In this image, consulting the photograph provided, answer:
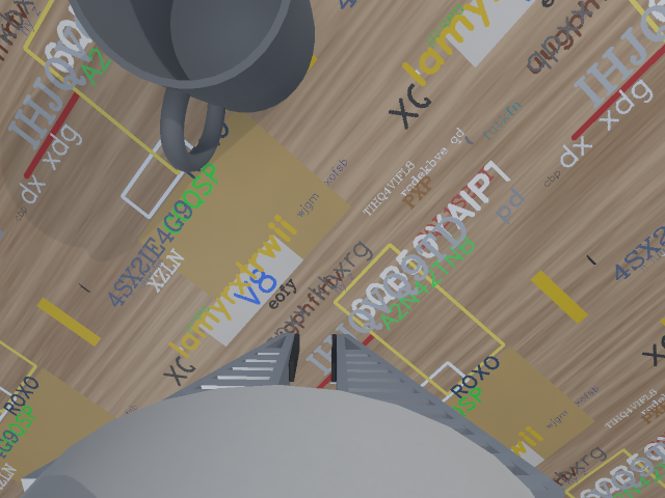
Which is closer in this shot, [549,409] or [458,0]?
[458,0]

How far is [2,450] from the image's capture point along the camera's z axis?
0.302 meters

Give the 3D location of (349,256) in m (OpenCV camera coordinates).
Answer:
(0.012, 0.005, 0.248)

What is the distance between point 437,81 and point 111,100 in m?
0.204

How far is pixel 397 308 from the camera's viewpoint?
0.257m

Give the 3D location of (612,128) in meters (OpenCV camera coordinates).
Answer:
(0.173, -0.075, 0.222)

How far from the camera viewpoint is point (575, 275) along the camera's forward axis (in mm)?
247

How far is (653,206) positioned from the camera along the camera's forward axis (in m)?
0.233

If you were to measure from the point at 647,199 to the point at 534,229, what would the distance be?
72 millimetres

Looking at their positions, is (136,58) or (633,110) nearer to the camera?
(136,58)

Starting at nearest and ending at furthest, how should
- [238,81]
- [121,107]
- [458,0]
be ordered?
1. [238,81]
2. [458,0]
3. [121,107]

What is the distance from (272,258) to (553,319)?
20.4 centimetres

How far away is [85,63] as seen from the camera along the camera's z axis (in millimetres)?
221

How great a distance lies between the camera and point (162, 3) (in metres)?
0.199

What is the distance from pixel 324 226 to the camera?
0.243 meters

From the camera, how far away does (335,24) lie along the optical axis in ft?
0.694

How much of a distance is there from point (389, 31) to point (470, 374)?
0.789ft
